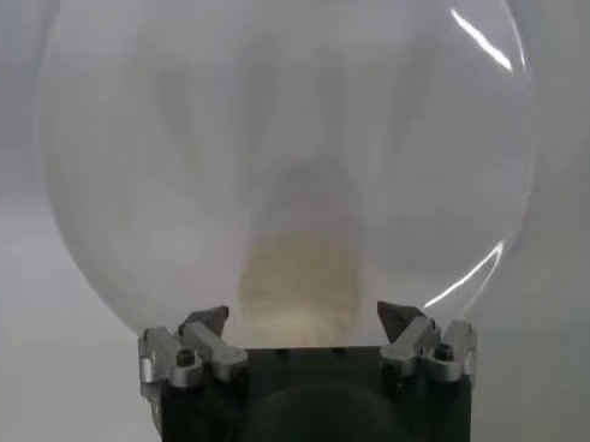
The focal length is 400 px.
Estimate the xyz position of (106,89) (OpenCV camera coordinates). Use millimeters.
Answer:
(-116, -81, 242)

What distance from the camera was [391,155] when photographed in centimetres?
28.2

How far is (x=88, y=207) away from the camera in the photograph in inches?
9.62

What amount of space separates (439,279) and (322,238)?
3.79 inches

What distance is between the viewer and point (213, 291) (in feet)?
0.885

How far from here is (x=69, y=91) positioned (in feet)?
0.766

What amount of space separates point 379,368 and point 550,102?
0.841 ft

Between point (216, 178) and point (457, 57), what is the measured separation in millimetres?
184

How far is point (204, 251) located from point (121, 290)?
0.192 ft

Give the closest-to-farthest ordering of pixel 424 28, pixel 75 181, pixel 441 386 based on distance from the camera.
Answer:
pixel 441 386, pixel 75 181, pixel 424 28

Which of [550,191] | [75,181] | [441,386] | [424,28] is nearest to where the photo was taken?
[441,386]

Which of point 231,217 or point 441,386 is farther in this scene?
point 231,217

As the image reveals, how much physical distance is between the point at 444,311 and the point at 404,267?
0.160 ft

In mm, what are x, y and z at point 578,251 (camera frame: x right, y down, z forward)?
(226, 24, 313)

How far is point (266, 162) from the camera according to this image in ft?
0.884

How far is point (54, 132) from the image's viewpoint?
23.3cm

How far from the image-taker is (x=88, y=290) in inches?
10.42

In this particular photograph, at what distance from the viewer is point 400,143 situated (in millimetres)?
282

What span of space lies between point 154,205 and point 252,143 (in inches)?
3.02

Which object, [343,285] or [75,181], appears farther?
[343,285]

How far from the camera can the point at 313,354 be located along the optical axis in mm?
164

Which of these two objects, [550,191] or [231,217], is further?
[550,191]

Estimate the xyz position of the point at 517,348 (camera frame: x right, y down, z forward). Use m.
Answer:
(0.179, 0.103, 0.315)
